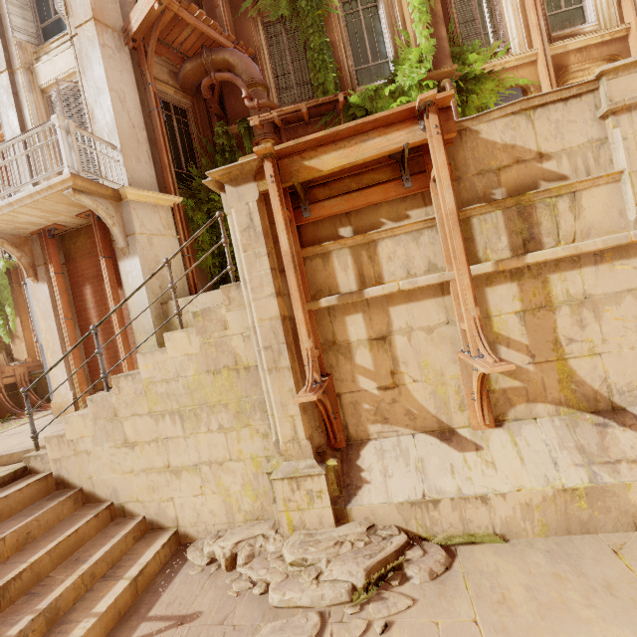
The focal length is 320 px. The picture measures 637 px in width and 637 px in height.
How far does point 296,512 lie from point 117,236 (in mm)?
6335

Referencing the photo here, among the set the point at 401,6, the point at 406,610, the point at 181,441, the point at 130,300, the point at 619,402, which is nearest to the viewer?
the point at 406,610

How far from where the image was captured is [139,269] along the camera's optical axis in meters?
6.80

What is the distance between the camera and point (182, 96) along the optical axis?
8.88 meters

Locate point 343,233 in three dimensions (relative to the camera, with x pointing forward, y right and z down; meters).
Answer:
(3.95, 0.31, -1.06)

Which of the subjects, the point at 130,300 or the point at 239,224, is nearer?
the point at 239,224

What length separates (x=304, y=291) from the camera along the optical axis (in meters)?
3.89

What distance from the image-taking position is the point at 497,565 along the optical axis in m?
3.06

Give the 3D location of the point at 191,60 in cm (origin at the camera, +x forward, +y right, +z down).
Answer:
(818, -326, -663)

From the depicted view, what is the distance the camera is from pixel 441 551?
3.25 meters

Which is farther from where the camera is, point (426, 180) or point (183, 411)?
point (183, 411)

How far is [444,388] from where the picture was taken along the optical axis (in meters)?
3.78

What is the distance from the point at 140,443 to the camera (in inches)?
175

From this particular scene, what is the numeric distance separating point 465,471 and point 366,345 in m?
1.74

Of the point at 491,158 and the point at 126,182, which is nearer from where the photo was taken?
the point at 491,158

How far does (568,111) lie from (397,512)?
4.75m

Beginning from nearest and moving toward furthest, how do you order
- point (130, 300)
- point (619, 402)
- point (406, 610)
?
point (406, 610) < point (619, 402) < point (130, 300)

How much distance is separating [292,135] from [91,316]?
23.1 feet

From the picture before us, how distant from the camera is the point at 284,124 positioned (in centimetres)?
832

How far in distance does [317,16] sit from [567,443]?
11.1 m

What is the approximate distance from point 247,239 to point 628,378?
4470mm

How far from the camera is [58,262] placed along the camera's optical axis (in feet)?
24.3

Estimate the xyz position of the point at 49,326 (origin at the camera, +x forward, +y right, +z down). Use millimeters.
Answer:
(7594, -6419, 202)
